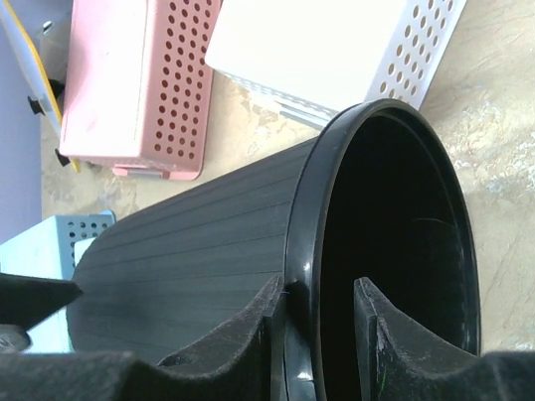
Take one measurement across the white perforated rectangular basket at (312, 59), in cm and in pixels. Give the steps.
Actual span ~ 21.7 cm
Opposite edges: (208, 63), (439, 63)
Apparent span = 439 - 208 = 231 px
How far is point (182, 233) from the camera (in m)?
0.228
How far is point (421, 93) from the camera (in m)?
0.346
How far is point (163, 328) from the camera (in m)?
0.220
